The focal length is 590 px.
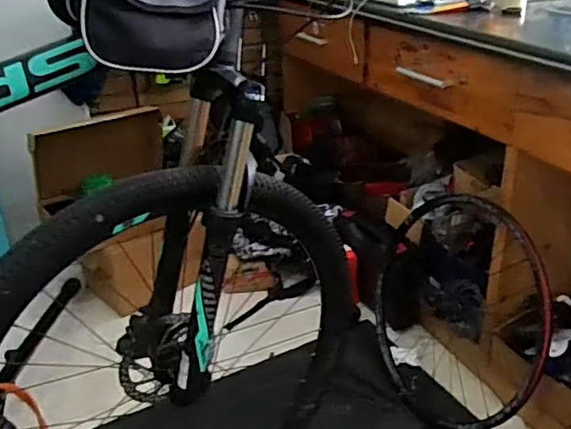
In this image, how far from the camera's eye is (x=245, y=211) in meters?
0.813

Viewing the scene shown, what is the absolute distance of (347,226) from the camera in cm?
180.2

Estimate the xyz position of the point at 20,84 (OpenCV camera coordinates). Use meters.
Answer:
(-0.286, -0.141, 0.660)

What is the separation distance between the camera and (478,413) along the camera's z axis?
129.4 centimetres

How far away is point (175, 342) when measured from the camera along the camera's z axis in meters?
0.972

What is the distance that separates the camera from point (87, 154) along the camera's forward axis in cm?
207.1

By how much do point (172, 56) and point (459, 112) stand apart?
843mm

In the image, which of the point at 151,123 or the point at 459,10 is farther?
the point at 151,123

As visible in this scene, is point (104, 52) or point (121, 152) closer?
point (104, 52)

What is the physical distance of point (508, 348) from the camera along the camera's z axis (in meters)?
1.328

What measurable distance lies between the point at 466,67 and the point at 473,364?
0.705 m

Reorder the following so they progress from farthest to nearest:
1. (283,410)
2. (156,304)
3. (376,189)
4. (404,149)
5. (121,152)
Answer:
(121,152) > (404,149) > (376,189) > (283,410) > (156,304)

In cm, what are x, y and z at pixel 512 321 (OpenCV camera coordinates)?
(51.5, 24.3, 130.8)

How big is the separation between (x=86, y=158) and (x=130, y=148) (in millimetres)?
160

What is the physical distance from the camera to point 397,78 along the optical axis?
1.559 meters

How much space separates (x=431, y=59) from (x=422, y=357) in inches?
30.75

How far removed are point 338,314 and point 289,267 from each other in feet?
2.974

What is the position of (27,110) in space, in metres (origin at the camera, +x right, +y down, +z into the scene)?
(-0.783, -0.319, 1.862)

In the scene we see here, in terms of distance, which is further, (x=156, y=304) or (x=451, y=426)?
(x=451, y=426)

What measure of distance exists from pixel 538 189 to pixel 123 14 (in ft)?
3.293

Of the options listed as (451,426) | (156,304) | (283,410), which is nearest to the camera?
(156,304)

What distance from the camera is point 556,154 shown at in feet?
3.619

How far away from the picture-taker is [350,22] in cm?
166.5
